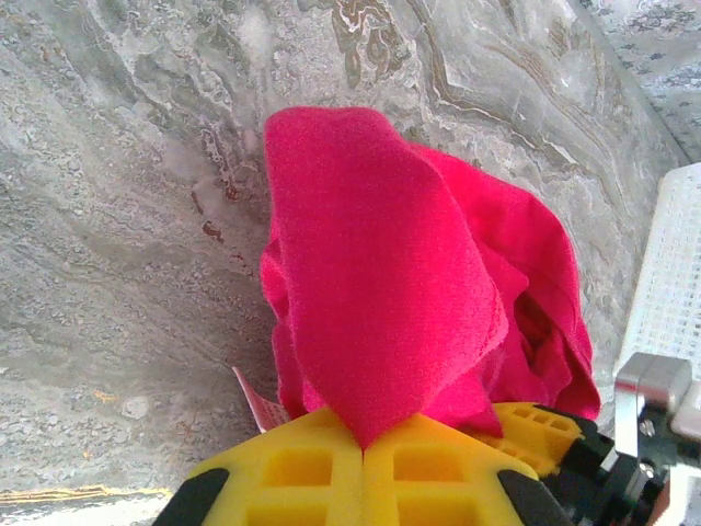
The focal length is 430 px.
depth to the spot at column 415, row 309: 8.4cm
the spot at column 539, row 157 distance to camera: 35.4cm
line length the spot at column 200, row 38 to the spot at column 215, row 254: 9.1cm
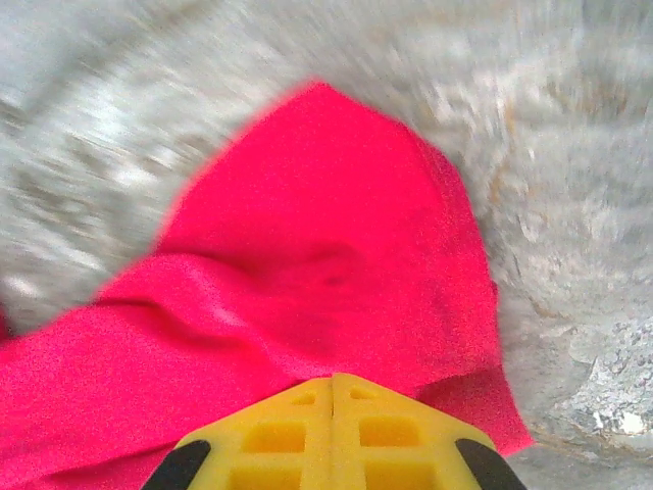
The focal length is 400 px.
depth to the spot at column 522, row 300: 19.3cm
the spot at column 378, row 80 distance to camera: 19.5cm
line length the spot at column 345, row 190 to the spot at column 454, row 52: 8.1cm
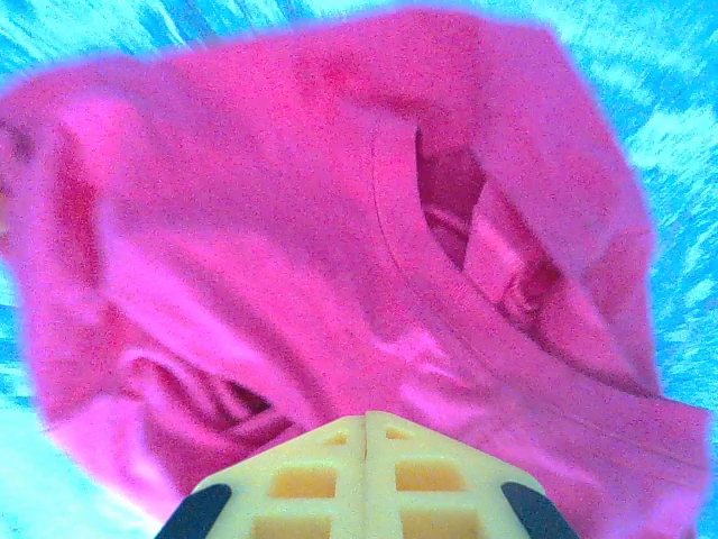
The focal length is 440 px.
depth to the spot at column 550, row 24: 21.9cm
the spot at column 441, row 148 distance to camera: 22.0cm
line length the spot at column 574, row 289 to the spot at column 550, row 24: 14.5cm
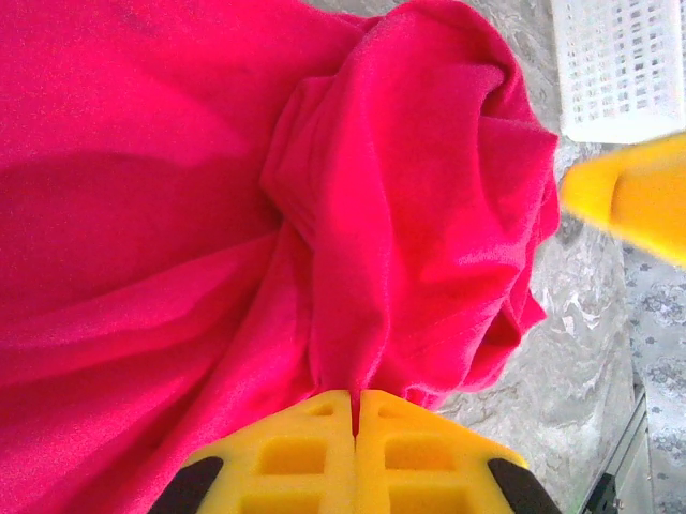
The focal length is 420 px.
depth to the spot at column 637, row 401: 62.6cm
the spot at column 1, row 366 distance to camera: 11.9cm
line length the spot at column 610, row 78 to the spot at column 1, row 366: 46.3cm
